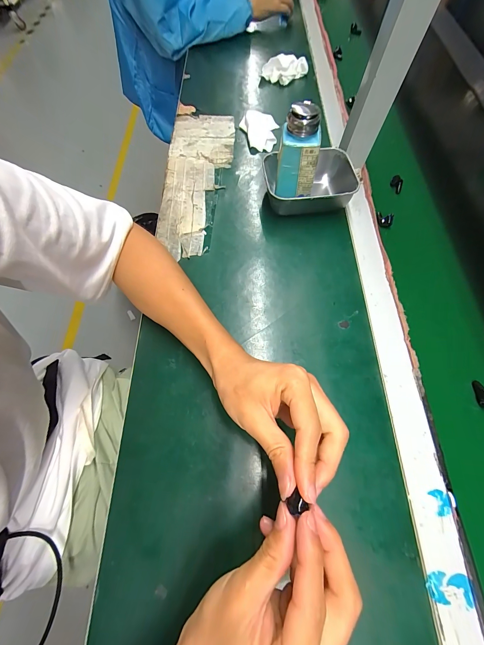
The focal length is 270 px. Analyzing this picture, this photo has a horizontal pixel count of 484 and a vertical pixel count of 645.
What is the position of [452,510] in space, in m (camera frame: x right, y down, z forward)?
(0.209, 0.187, 0.266)

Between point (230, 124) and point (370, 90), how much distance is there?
0.860 ft

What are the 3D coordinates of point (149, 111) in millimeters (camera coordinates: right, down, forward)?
(-301, -686, 870)

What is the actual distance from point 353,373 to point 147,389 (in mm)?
245

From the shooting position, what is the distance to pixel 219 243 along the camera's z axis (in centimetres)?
40.3

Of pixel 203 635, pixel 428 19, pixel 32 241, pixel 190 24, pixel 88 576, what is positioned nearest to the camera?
pixel 203 635

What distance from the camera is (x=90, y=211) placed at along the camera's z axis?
0.897 ft

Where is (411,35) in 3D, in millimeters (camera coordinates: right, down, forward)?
(193, -327, 305)

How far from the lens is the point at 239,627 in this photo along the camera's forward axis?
0.160m

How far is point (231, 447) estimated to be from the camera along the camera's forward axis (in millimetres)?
290

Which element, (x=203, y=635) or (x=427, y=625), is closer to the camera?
(x=203, y=635)

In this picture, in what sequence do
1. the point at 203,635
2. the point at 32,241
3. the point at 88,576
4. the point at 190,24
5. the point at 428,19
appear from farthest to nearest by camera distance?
the point at 190,24
the point at 88,576
the point at 428,19
the point at 32,241
the point at 203,635

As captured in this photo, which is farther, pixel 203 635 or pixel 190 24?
pixel 190 24

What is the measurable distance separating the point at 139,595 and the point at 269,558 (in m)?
0.156

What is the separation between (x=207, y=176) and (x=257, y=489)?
472mm

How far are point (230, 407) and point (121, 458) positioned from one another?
151mm

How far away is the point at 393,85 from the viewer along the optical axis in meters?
0.353

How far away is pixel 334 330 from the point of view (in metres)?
0.345

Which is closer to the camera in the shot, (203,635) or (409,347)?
(203,635)

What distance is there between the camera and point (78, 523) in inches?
15.42

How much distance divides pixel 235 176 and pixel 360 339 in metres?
0.346

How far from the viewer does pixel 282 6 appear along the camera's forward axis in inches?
26.68

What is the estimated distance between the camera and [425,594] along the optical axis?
239 mm
